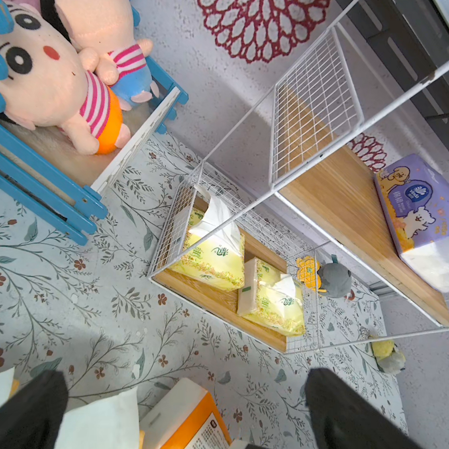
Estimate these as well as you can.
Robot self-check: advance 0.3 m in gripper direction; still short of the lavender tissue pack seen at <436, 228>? no
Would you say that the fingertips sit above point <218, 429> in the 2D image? yes
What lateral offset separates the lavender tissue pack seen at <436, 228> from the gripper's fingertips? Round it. right: 0.26 m
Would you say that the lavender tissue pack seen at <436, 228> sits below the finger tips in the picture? no
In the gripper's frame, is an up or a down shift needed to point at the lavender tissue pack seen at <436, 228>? down
